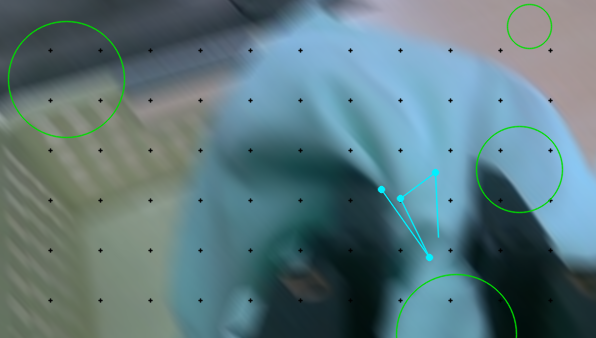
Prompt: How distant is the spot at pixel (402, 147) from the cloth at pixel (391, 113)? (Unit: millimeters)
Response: 9 millimetres.

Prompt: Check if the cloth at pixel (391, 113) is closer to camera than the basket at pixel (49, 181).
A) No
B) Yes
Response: B)

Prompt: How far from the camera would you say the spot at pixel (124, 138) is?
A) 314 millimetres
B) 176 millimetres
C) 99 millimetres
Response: A)

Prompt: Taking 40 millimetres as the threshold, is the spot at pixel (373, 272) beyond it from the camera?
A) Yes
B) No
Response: A)

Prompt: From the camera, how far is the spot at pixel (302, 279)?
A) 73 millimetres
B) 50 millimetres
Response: A)

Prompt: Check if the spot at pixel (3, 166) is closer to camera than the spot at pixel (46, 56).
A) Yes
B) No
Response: A)

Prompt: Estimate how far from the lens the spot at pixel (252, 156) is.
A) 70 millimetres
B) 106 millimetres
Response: B)

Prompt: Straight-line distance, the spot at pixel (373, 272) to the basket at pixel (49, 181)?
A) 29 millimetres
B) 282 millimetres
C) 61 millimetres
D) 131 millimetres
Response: B)

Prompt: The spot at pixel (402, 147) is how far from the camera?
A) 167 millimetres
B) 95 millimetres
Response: B)

